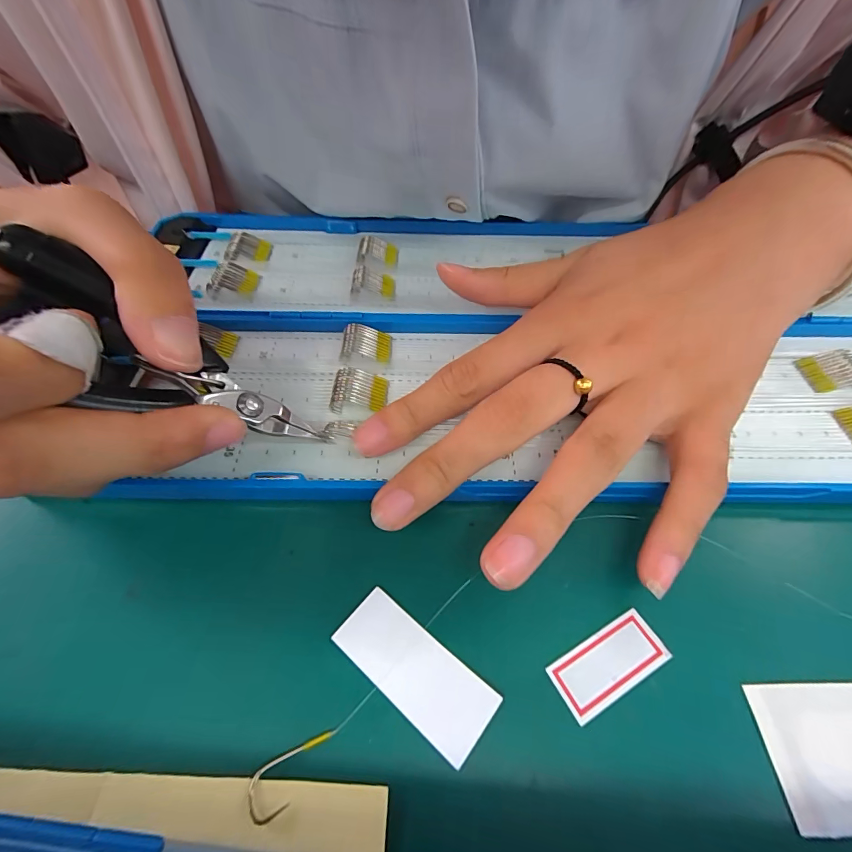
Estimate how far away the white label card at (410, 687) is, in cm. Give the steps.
Endpoints: (347, 617), (481, 736)
Physical size ≈ 5.0 cm
Size in the image = sqrt((481 - 347)^2 + (736 - 617)^2) = 179 px
Focal length ≈ 420 px
Distance from the camera = focal length * physical size / size in the image = 420 * 5.0 / 179 = 11.7 cm
